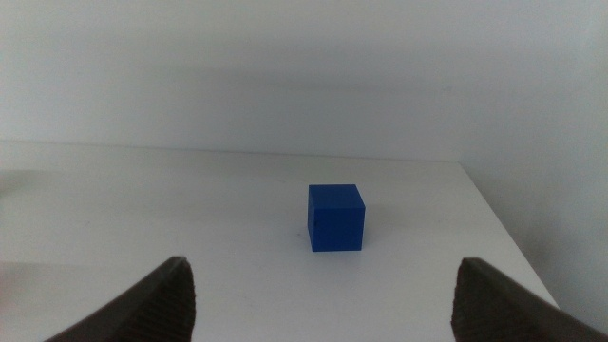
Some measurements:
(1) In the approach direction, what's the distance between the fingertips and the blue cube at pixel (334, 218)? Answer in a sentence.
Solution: Counting only the direction the gripper points, the blue cube at pixel (334, 218) is ahead of the jaw tips by 27.5 centimeters.
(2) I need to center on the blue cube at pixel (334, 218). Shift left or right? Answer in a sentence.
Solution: To grasp the blue cube at pixel (334, 218), the jaws have to slide right.
